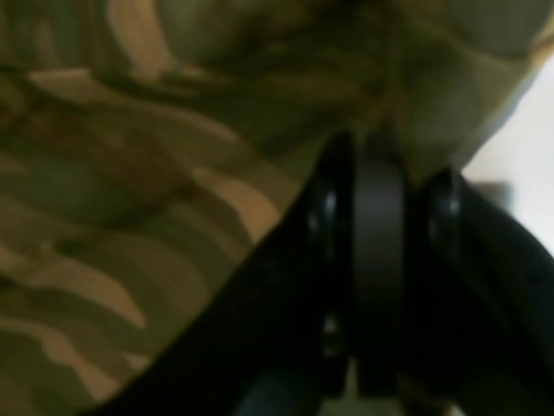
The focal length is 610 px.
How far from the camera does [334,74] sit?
0.12 meters

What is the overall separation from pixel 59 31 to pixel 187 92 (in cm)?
3.2

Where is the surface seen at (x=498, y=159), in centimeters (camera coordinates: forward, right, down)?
(12.0, 4.6, -1.0)

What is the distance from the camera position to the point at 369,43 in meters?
0.12

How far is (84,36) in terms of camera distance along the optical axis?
14.2 cm

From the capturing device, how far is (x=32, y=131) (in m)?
0.15

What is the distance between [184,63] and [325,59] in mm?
30

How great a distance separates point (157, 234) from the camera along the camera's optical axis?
0.475 ft

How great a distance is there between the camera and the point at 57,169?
0.15m

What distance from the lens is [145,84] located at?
0.449 ft

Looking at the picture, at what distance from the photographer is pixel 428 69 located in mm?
102

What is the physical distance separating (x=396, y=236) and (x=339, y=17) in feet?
0.16

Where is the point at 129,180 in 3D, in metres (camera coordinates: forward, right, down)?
(0.144, -0.031, -0.006)

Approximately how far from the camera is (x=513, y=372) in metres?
0.07

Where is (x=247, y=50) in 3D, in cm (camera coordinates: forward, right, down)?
(12.6, -0.5, -3.1)
